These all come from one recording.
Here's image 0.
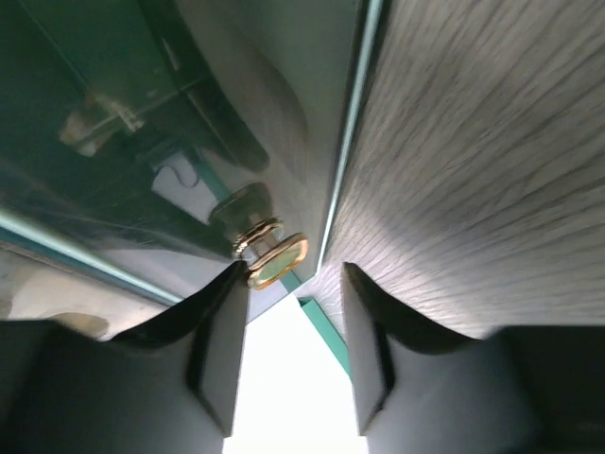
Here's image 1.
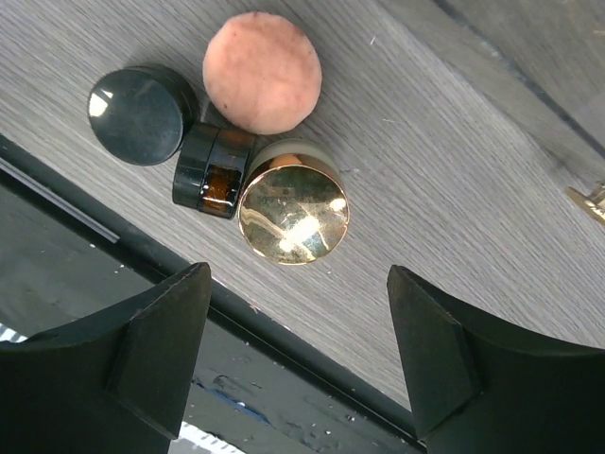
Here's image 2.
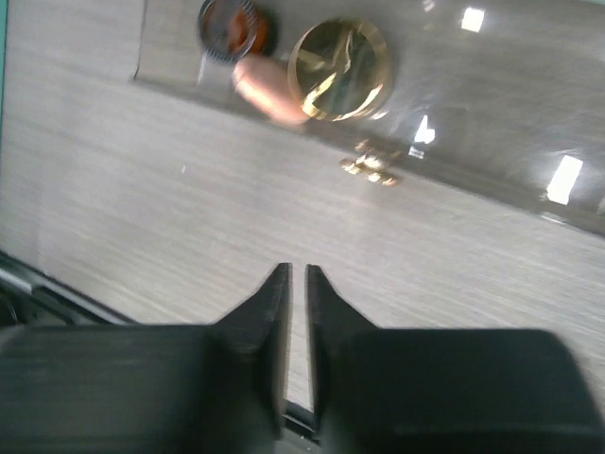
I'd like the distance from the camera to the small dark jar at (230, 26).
approximately 25 centimetres
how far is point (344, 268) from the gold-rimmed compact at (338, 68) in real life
approximately 15 centimetres
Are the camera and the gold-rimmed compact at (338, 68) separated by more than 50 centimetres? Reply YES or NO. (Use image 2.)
NO
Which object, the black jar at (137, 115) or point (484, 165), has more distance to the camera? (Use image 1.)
point (484, 165)
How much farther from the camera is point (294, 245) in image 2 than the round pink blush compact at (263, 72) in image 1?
12 centimetres
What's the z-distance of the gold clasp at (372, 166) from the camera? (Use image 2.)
approximately 27 centimetres
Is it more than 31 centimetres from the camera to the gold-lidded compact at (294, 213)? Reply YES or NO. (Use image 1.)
NO
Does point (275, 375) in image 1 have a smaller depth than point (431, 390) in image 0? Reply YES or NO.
NO
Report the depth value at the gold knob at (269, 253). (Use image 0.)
approximately 14 centimetres
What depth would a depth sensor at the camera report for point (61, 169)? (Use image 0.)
approximately 6 centimetres
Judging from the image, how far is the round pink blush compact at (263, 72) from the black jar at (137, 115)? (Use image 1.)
approximately 6 centimetres
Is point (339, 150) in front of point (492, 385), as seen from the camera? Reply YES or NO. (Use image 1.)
NO
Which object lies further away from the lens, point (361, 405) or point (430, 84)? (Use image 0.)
point (361, 405)
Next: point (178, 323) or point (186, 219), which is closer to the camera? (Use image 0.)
point (178, 323)
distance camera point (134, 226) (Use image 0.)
approximately 9 centimetres
